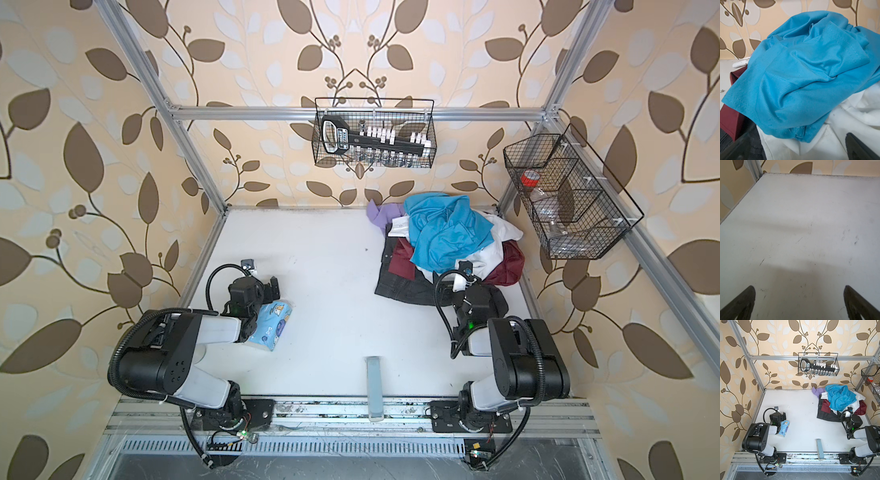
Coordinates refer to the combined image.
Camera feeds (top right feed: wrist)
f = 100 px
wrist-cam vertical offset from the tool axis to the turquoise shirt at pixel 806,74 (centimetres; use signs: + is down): -3.9
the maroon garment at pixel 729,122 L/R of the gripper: left
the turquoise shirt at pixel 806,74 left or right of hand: right
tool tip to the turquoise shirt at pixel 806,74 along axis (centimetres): 6.0
